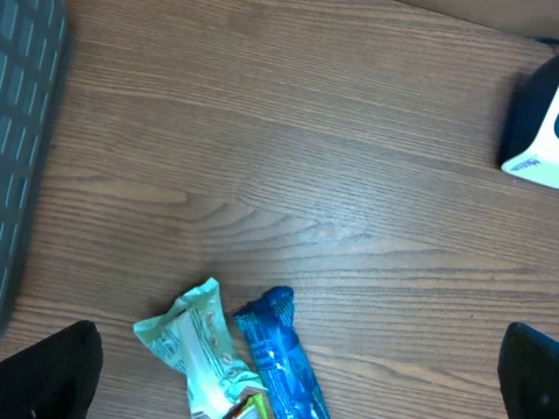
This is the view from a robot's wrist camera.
Prompt: The blue snack packet at 263,319 sits on which side of the fingers, left or right?
Response: left

Prompt: how far do the fingers have to go forward to get to the blue snack packet at 263,319
Response: 18.6 cm

Prompt: From the fingertips, how far forward (along the gripper axis) is the green packet at 185,336?
Response: 16.3 cm

Prompt: How far is the green packet at 185,336 displaced sideways from the gripper fingers?
Response: 9.0 cm left

